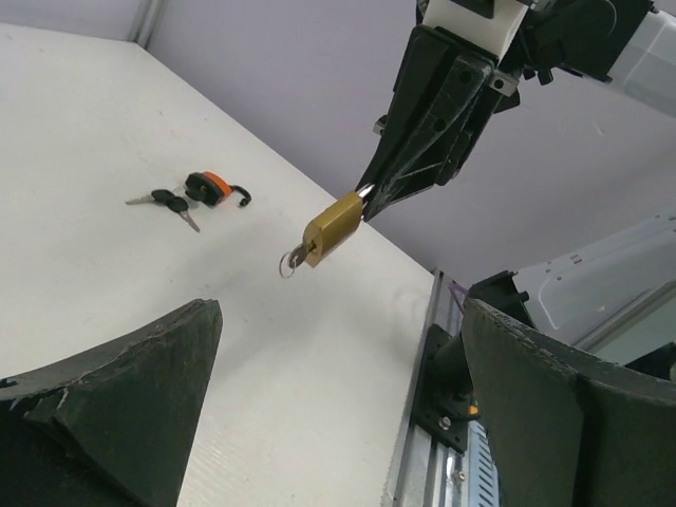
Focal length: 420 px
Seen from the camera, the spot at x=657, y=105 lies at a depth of 0.342 meters.
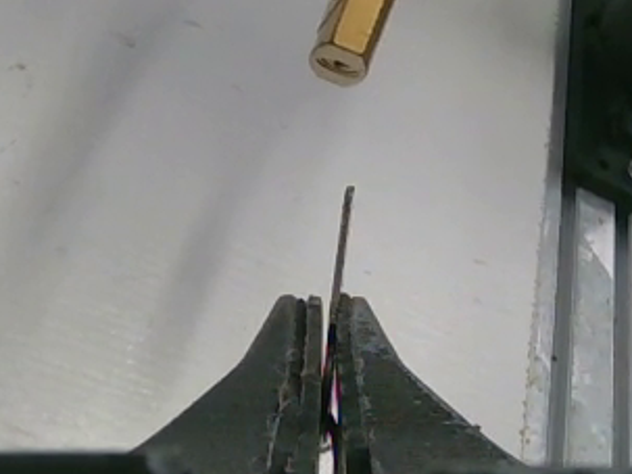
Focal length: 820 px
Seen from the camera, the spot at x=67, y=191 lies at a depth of 0.270 meters.
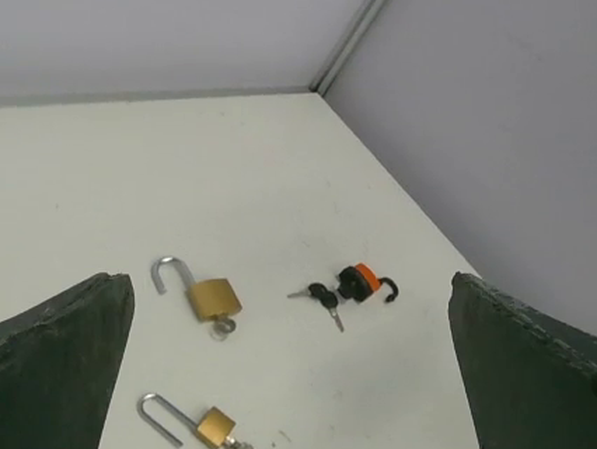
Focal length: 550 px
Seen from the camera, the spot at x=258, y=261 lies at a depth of 0.657 meters.
